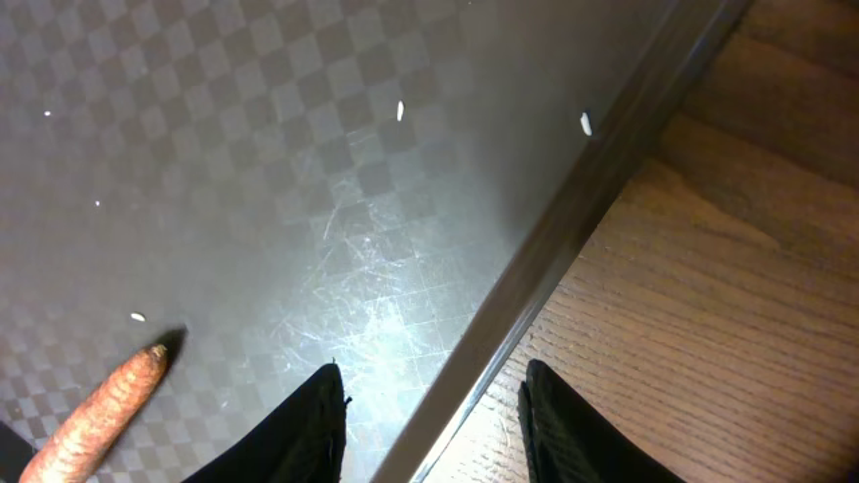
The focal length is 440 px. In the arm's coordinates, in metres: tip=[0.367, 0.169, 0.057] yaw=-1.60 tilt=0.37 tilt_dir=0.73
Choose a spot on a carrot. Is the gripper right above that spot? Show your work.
Carrot: pixel (67, 460)
Where the gripper would land: (473, 307)
Gap right in the picture: about -0.191 m
Gap up in the picture: about -0.091 m
Picture right, in the arm's axes = (cos(yaw), sin(yaw)) = (cos(-1.60), sin(-1.60)) = (-0.029, -1.000)
Picture up, in the arm's axes = (-sin(yaw), cos(yaw)) = (1.000, -0.029)
Move = gap right * picture right + gap up * picture up = -0.191 * (-0.029, -1.000) + (-0.091) * (1.000, -0.029) = (-0.085, 0.194) m
New position = tip + move = (0.367, 0.169) + (-0.085, 0.194) = (0.282, 0.363) m
Length of the move = sqrt((-0.085)^2 + 0.194^2) = 0.212 m
Lined up (within 0.02 m)? 0.212 >= 0.02, so no
